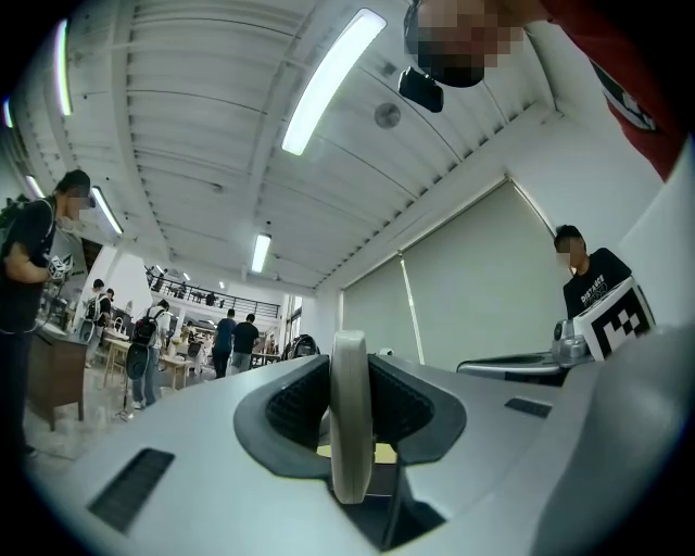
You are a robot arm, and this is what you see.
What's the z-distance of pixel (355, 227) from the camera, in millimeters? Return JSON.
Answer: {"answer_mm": 2699}
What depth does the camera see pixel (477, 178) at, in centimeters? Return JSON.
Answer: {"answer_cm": 153.5}
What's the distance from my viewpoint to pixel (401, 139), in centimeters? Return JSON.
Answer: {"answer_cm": 144.6}
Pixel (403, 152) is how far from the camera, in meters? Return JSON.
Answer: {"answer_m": 1.582}
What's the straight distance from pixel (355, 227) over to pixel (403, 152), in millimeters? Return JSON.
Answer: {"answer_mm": 1372}
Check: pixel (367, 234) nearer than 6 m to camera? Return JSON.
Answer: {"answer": true}
